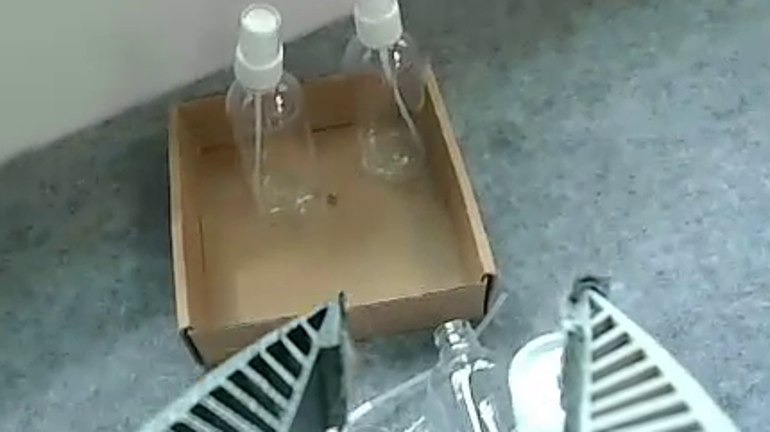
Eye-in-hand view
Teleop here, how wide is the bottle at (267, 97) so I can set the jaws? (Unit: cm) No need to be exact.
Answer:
Something like 4 centimetres.
